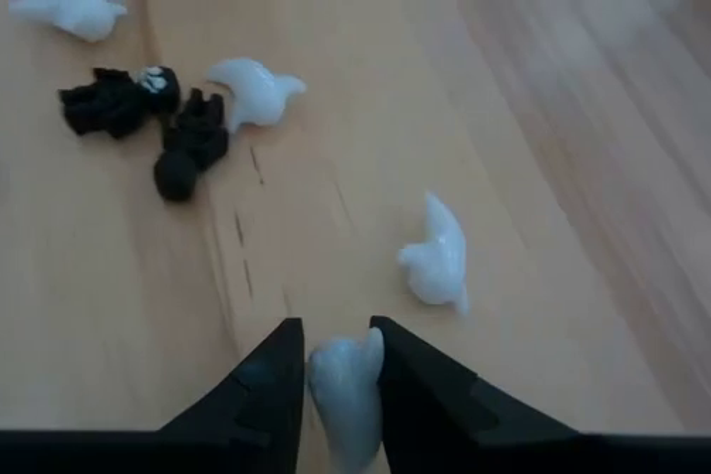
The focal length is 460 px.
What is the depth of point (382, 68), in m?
0.160
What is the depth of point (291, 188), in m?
0.140
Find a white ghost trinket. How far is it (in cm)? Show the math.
Location: (347, 360)
Endpoints: (318, 411), (380, 413)
Size in pixels = √((380 − 318)² + (413 − 411)²) = 62 px
True size ≈ 1.3 cm
Depth = focal length × true size ÷ size in pixels = 460 × 1.3 ÷ 62 = 9.6 cm
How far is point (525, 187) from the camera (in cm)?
14.7
